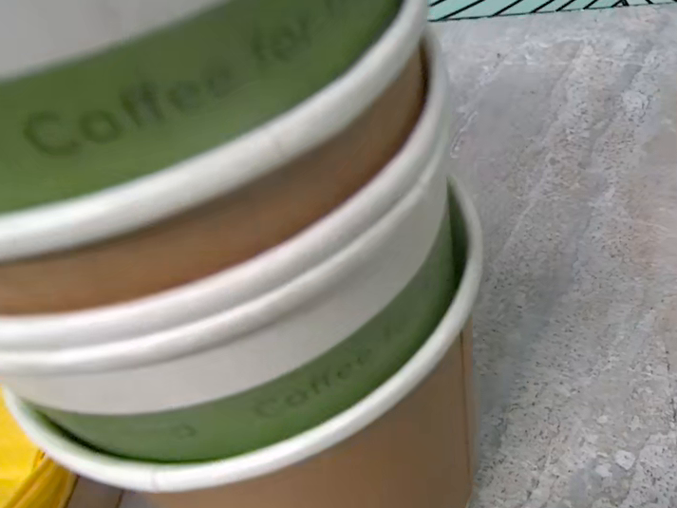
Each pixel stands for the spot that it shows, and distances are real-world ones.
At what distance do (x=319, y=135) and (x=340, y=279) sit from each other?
0.020 m

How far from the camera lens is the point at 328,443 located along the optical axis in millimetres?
106

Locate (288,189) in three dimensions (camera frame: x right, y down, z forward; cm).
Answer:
(-0.5, -0.7, 8.2)

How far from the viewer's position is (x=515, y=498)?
0.181 meters

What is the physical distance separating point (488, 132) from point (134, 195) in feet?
0.843

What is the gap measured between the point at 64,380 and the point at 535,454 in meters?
0.136

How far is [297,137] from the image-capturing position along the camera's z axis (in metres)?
0.078

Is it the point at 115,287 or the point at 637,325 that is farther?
the point at 637,325

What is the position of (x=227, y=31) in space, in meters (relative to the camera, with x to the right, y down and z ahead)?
(-0.009, -0.020, 0.071)

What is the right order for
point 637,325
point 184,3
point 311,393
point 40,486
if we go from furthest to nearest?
point 637,325 > point 40,486 > point 311,393 > point 184,3

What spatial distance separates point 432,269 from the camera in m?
0.109

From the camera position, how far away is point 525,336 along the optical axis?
22.1 centimetres

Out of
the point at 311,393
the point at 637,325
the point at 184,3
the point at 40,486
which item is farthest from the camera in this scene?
the point at 637,325

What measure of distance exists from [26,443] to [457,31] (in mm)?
286

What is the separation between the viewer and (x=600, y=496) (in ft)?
0.564

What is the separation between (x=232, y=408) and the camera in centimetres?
10.0

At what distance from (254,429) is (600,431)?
127mm

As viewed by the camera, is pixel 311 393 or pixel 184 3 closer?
pixel 184 3

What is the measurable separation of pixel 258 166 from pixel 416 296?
0.039 m

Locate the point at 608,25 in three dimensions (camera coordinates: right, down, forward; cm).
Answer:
(15.3, -12.5, 35.6)

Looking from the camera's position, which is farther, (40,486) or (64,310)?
(40,486)

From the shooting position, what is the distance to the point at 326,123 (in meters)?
0.079

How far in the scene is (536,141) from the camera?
0.298 meters
